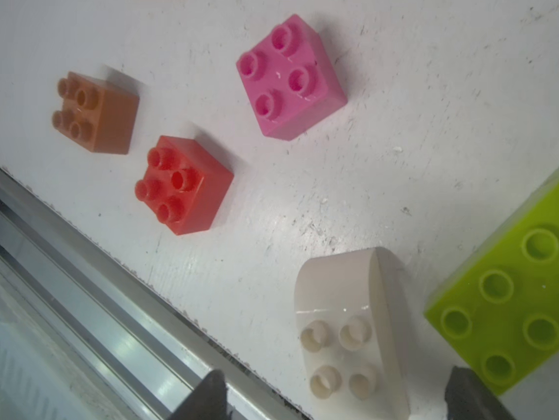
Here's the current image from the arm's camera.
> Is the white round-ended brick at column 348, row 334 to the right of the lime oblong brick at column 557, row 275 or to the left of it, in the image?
Left.
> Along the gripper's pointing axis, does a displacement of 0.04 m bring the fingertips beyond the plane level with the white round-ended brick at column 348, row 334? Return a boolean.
True
